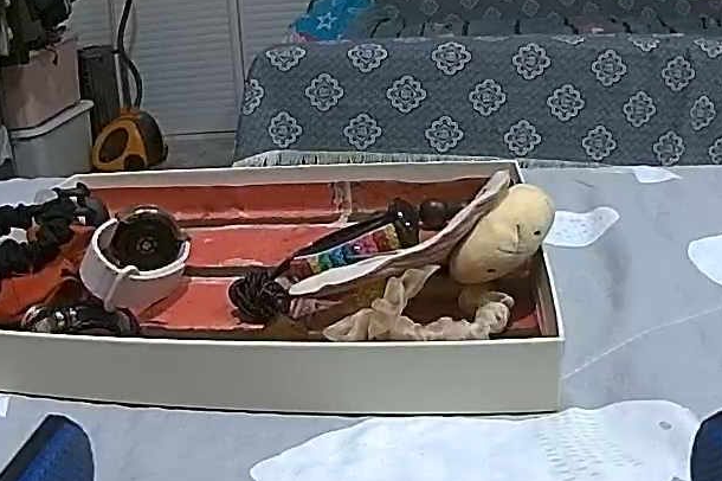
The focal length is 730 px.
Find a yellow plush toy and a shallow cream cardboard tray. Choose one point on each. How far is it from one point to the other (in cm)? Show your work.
Yellow plush toy: at (507, 236), depth ≈ 32.9 cm
Shallow cream cardboard tray: at (514, 374), depth ≈ 27.5 cm
Offset across the image ≈ 5.2 cm
Depth offset = 32.9 - 27.5 = 5.4 cm
Distance = √(offset across the image² + depth offset²) = √(5.2² + 5.4²) = 7.5 cm
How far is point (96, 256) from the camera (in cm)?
35.2
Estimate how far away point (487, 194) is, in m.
0.335
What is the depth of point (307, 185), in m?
0.507
